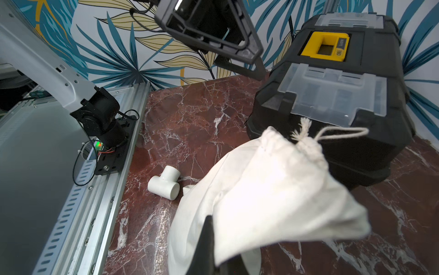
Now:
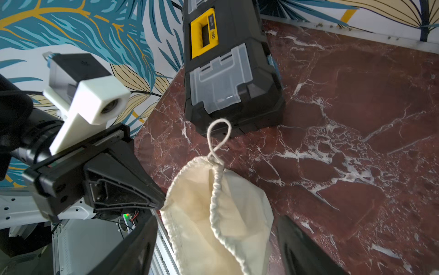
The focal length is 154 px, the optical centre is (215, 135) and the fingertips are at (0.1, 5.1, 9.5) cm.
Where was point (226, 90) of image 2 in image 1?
[337, 104]
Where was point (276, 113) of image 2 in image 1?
[369, 181]
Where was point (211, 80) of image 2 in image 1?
[319, 84]
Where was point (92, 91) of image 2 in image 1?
out of view
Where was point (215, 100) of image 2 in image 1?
[314, 104]
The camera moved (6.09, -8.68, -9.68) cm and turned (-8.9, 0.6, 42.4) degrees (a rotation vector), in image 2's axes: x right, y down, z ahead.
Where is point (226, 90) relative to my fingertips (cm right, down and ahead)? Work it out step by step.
In image 1: (337, 104)
Lens distortion: small
Corrected for the turn = (337, 104) rotated by (8.9, -0.6, -42.4) degrees = (279, -1)
Shift in y = -1 − 90 = -91 px
Pixels from centre = -1 − 135 = -136 px
Depth = (focal length × move down − pixels from centre × move ahead) ÷ shift = (154 × (-8.68) − (-136) × (-9.68)) ÷ (-91) = (-1336.72 − 1316.48) ÷ (-91) = -2653.2 ÷ (-91) = 29.2 cm
Right of the camera ≈ 2.1 cm
Down from the camera ≈ -7.9 cm
From the fingertips = (right, down, depth) − fingertips = (2.1, -7.9, 29.2) − (0.1, 5.1, 9.5) = (2.0, -13.0, 19.7) cm
Between the fingers? no
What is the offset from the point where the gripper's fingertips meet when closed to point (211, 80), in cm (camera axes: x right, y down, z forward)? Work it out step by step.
In image 1: (319, 84)
Lens distortion: small
Corrected for the turn = (319, 84) rotated by (8.9, -0.6, -42.4) degrees = (251, -6)
Shift in y = -6 − 80 = -86 px
Pixels from centre = -6 − 135 = -141 px
Depth = (focal length × move down − pixels from centre × move ahead) ÷ shift = (154 × (-8.68) − (-141) × (-9.68)) ÷ (-86) = (-1336.72 − 1364.88) ÷ (-86) = -2701.6 ÷ (-86) = 31.4 cm
Right of the camera ≈ -0.9 cm
Down from the camera ≈ -10.3 cm
From the fingertips = (right, down, depth) − fingertips = (-0.9, -10.3, 31.4) − (0.1, 5.1, 9.5) = (-1.0, -15.4, 21.9) cm
Between the fingers? no
